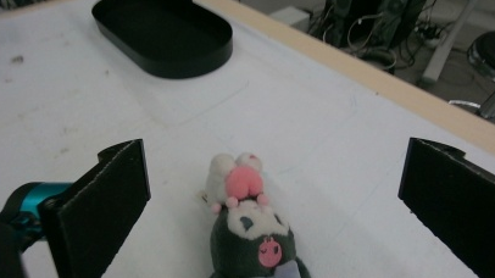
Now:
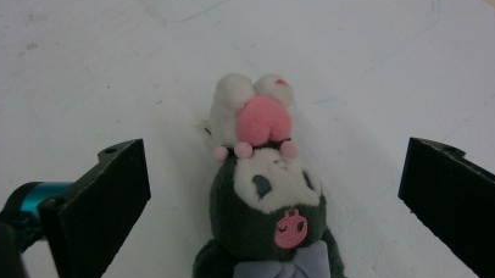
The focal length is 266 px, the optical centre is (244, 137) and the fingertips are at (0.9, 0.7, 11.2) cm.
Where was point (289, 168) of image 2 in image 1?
[264, 211]
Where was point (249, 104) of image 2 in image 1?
[233, 171]
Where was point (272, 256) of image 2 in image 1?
[259, 273]
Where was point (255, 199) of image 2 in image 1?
[243, 231]
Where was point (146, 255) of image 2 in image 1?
out of view
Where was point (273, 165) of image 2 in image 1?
[253, 210]
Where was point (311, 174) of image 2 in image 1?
[280, 216]
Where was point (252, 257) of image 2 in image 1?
[245, 276]
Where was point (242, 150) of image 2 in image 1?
[231, 202]
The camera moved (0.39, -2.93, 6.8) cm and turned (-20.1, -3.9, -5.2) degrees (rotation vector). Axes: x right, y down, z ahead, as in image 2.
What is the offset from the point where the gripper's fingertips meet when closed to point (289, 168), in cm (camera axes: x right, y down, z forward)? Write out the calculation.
Match in image 1: (264, 211)
Lens distortion: small
With the camera's turn undone = (264, 211) rotated by (20.1, 3.9, 5.2) degrees = (279, 118)
Shift in y = 118 - 168 = -50 px
Pixels from centre = 118 - 137 = -19 px
Depth = (focal length * move down - pixels from centre * move ahead) / shift = (266 * (-2.93) - (-19) * 6.8) / (-50) = (-779.38 - (-129.2)) / (-50) = -650.18 / (-50) = 13.0 cm
Right of the camera = (x - centre x) * depth / focal length = (289 - 244) * 13.0 / 266 = 2.2 cm
Down from the camera = (y - centre y) * depth / focal length = (168 - 137) * 13.0 / 266 = 1.5 cm
From the fingertips = (right, down, depth) - fingertips = (2.2, 1.5, 13.0) - (0.9, 0.7, 11.2) = (1.3, 0.8, 1.8) cm
Between the fingers? maybe
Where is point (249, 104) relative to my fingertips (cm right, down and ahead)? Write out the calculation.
Match in image 1: (233, 171)
Lens distortion: small
With the camera's turn undone = (233, 171) rotated by (20.1, 3.9, 5.2) degrees = (252, 76)
Shift in y = 76 - 104 = -28 px
Pixels from centre = 76 - 137 = -61 px
Depth = (focal length * move down - pixels from centre * move ahead) / shift = (266 * (-2.93) - (-61) * 6.8) / (-28) = (-779.38 - (-414.8)) / (-28) = -364.58 / (-28) = 13.0 cm
Right of the camera = (x - centre x) * depth / focal length = (249 - 244) * 13.0 / 266 = 0.2 cm
Down from the camera = (y - centre y) * depth / focal length = (104 - 137) * 13.0 / 266 = -1.6 cm
From the fingertips = (right, down, depth) - fingertips = (0.2, -1.6, 13.0) - (0.9, 0.7, 11.2) = (-0.7, -2.3, 1.8) cm
Between the fingers? no
